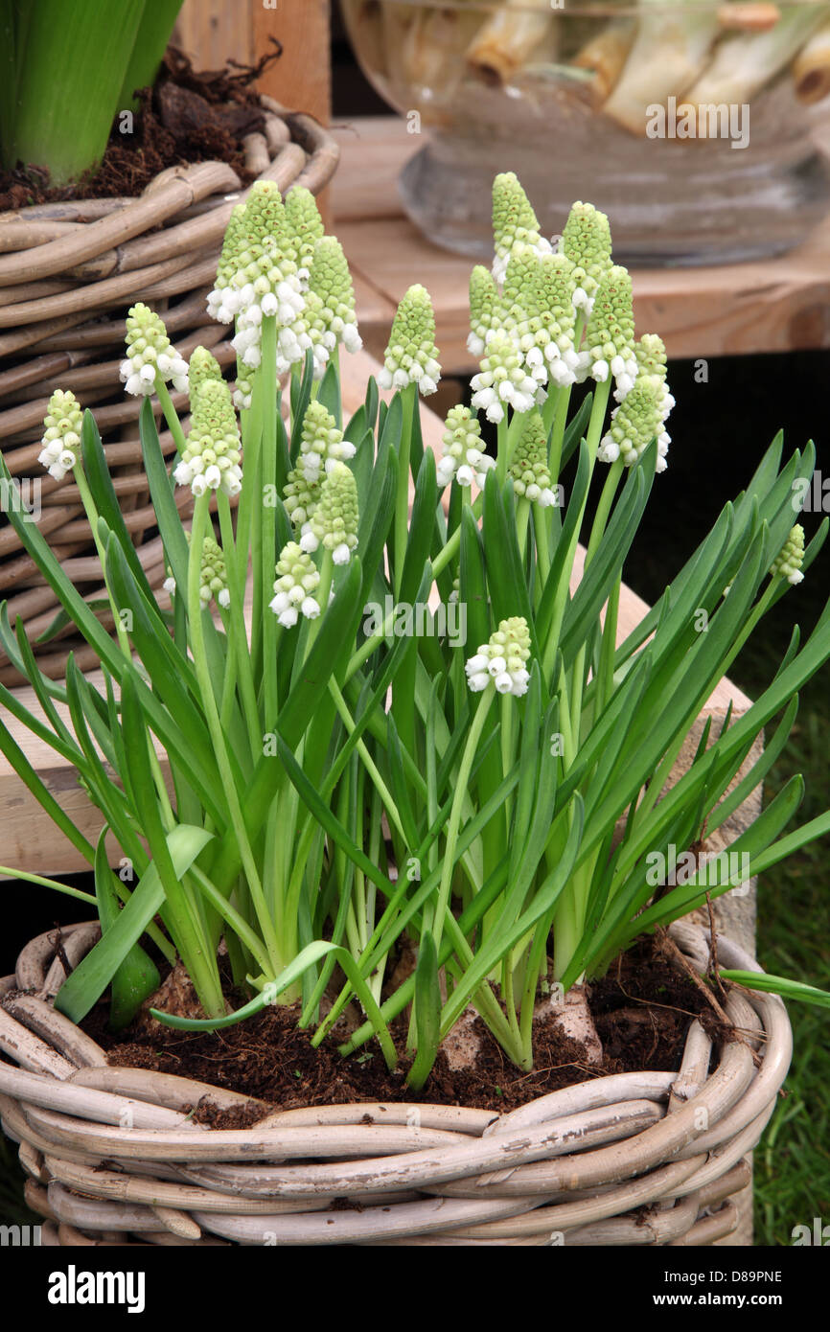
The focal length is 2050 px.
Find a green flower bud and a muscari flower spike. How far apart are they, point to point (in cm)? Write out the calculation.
Green flower bud: at (541, 314), depth ~ 63.2 cm
Muscari flower spike: at (266, 277), depth ~ 61.7 cm
Difference in the image plane ~ 8.4 cm
Depth difference = 63.2 - 61.7 = 1.5 cm
Distance = sqrt(difference in the image plane**2 + depth difference**2) = sqrt(8.4**2 + 1.5**2) = 8.5 cm
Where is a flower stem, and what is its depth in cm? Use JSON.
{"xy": [220, 734], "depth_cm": 66.0}
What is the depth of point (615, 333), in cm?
65.7
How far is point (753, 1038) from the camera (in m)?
0.697
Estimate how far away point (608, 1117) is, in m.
0.644
